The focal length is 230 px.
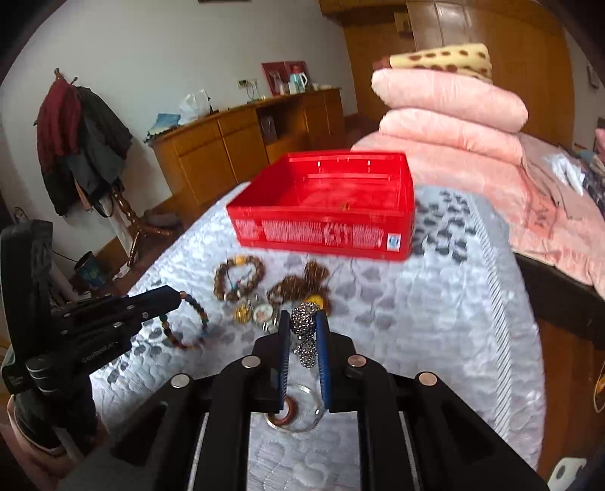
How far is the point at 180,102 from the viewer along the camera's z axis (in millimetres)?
1459

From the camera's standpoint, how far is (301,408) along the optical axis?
163 mm

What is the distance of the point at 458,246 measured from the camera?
0.263 metres

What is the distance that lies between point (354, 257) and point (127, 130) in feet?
6.142

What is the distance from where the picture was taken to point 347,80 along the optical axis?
3.026m

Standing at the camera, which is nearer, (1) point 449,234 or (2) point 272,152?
(1) point 449,234

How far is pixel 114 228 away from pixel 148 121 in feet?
2.949

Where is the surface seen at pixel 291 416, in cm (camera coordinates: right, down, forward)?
(-0.9, 12.8, 15.6)

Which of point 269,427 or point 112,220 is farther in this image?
point 112,220

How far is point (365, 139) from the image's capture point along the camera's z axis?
33.54 inches

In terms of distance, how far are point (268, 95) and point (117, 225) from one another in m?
2.030

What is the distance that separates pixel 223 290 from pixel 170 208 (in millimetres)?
1865

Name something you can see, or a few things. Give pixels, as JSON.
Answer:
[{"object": "chain", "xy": [304, 321]}]

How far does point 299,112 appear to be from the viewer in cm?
202.6

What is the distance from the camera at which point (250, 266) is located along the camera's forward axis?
0.309 meters

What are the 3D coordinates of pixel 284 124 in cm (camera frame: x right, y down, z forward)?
(-19.4, -140.9, 217.2)

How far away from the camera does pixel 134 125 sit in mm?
1247

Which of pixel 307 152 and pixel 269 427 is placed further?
pixel 307 152
